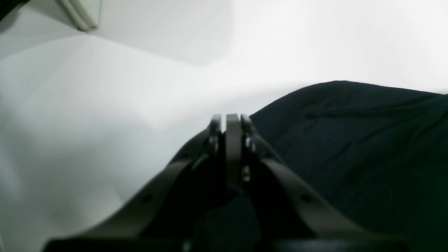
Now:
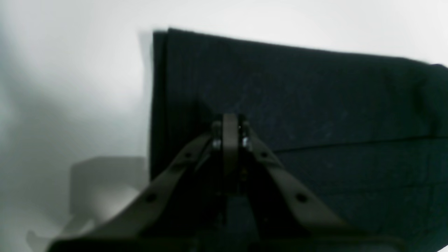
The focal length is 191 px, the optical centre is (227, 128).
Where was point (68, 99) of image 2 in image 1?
[125, 152]
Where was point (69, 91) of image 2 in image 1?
[126, 147]
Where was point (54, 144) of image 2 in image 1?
[114, 183]
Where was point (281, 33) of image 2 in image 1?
[257, 97]
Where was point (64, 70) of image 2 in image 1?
[124, 134]
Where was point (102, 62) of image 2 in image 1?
[147, 127]
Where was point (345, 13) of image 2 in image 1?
[298, 80]
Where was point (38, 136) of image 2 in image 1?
[105, 178]
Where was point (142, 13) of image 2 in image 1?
[171, 97]
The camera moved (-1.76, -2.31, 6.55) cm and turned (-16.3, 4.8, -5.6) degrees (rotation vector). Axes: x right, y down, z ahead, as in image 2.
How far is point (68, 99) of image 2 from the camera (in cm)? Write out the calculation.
In image 1: (125, 152)
Lens distortion: small
Without the rotation = (125, 152) rotated by (16.3, -4.8, 5.6) degrees = (103, 86)
Disparity in x = 103 − 68 = 35 px
Pixels from centre = 103 − 227 = -124 px
Depth = (focal length × move right − pixels from centre × move ahead) ÷ disparity = (191 × (-1.76) − (-124) × 6.55) ÷ 35 = (-336.16 − (-812.2)) ÷ 35 = 476.04 ÷ 35 = 13.6 cm
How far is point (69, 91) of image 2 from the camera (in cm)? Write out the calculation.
In image 1: (126, 147)
Lens distortion: small
Without the rotation = (126, 147) rotated by (16.3, -4.8, 5.6) degrees = (103, 80)
Disparity in x = 103 − 69 = 34 px
Pixels from centre = 103 − 227 = -124 px
Depth = (focal length × move right − pixels from centre × move ahead) ÷ disparity = (191 × (-1.76) − (-124) × 6.55) ÷ 34 = (-336.16 − (-812.2)) ÷ 34 = 476.04 ÷ 34 = 14.0 cm
